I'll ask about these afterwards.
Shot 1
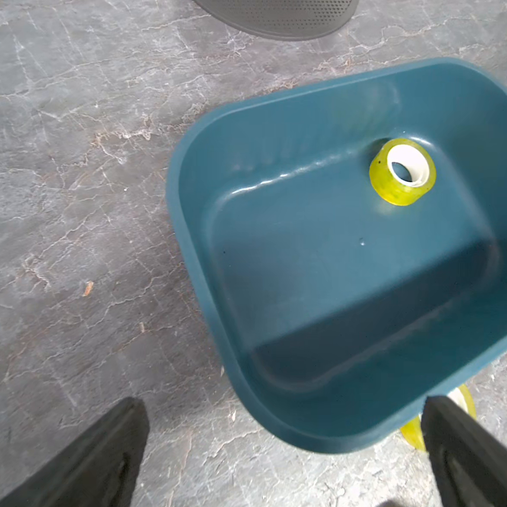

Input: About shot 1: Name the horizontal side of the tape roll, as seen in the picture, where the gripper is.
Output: left
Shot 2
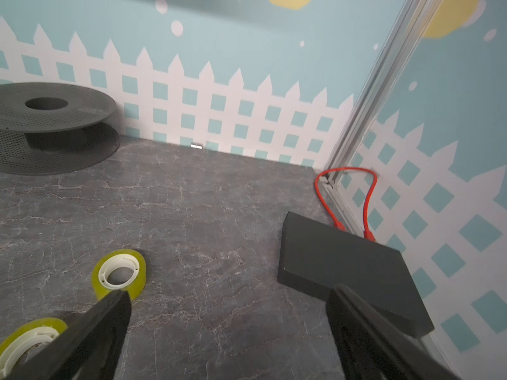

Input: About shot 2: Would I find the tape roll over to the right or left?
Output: left
